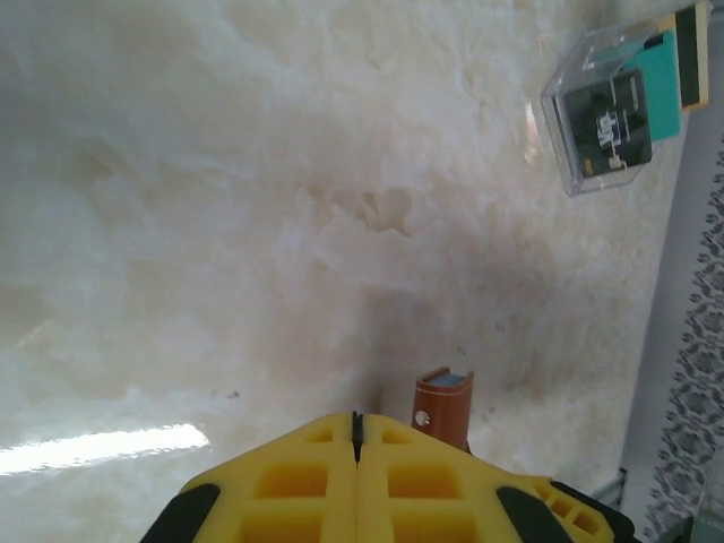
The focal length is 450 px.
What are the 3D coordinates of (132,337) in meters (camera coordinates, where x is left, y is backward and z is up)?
(0.084, -0.168, -0.024)

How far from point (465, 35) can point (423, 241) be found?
0.13 meters

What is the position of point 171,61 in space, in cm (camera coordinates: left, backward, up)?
(6.8, -16.4, 7.9)

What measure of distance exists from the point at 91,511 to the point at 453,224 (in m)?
0.24

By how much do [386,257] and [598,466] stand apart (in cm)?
52.5

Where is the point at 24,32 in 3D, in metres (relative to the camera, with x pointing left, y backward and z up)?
(0.101, -0.134, 0.074)

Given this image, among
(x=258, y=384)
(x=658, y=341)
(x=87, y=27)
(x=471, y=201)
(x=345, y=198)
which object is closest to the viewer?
(x=87, y=27)

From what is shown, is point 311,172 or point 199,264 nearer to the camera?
point 199,264

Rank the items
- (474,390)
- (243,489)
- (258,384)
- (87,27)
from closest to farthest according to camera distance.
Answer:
(243,489)
(87,27)
(258,384)
(474,390)

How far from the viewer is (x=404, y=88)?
0.808ft

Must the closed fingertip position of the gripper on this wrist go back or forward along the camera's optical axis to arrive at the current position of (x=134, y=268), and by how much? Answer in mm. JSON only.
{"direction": "forward", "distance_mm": 71}

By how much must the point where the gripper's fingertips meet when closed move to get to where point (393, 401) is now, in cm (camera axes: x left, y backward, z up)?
(-2.3, -18.4, -4.4)

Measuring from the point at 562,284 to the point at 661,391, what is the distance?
1.240ft

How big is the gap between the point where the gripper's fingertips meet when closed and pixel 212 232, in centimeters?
12.0

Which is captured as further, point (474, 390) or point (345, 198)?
point (474, 390)

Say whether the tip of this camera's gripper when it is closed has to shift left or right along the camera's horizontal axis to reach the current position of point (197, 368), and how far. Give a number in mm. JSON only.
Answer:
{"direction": "left", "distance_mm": 67}

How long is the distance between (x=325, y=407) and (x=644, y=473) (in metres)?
0.66

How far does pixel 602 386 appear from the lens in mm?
548

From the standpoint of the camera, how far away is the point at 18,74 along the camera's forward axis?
13.5 cm

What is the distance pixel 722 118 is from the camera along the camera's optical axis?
64.1cm

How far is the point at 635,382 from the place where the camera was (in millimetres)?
647

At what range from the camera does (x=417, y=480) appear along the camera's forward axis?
7.2 cm

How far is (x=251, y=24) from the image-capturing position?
7.17 inches

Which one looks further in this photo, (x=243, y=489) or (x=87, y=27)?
(x=87, y=27)

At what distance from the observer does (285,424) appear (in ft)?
0.73

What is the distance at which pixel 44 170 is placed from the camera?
0.467 ft

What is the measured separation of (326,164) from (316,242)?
1.51 inches
